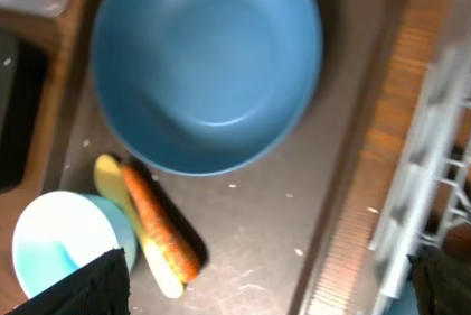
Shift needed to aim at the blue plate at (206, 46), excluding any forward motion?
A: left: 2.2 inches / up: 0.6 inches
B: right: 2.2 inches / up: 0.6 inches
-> A
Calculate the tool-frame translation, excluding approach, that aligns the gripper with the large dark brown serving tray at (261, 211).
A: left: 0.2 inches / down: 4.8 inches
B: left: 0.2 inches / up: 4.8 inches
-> A
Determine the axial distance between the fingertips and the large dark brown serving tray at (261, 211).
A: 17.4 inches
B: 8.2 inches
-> B
